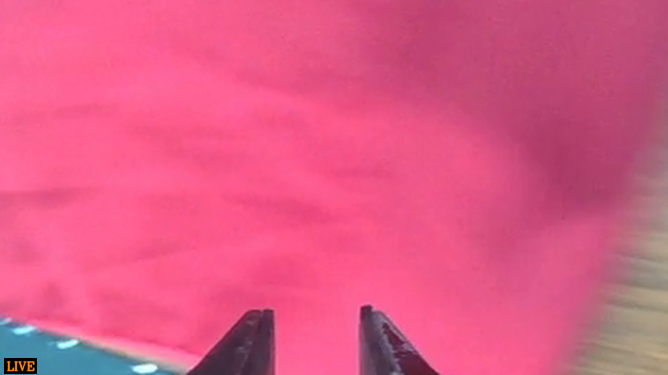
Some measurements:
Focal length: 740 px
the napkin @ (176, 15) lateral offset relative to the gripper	38mm to the left
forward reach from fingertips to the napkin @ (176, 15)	90mm
